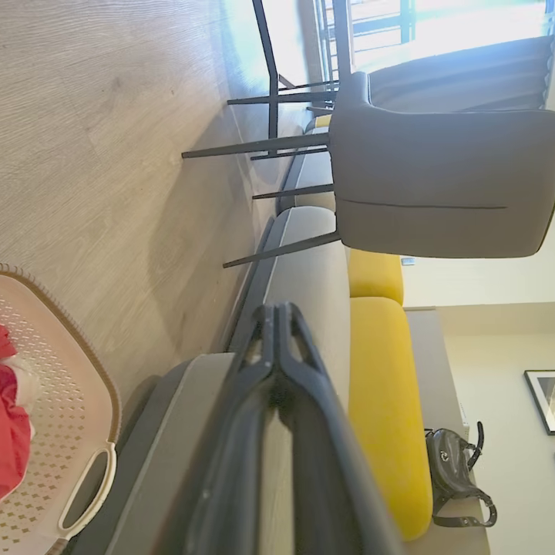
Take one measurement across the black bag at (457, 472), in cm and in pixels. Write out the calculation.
True span ≈ 43.2 cm
Opposite edges: (450, 430), (466, 526)
Span in the image = √((466 − 450)² + (526 − 430)²) = 97 px
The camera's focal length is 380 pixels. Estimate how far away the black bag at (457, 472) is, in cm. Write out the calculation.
Distance = focal length × true span ÷ span in the image = 380 × 43.2 ÷ 97 = 169.2 cm
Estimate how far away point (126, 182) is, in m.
0.81
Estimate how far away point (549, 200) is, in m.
0.85
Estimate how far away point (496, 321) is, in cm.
278.2
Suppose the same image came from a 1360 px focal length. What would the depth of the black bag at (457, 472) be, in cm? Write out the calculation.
Distance = focal length × true span ÷ span in the image = 1360 × 43.2 ÷ 97 = 605.7 cm
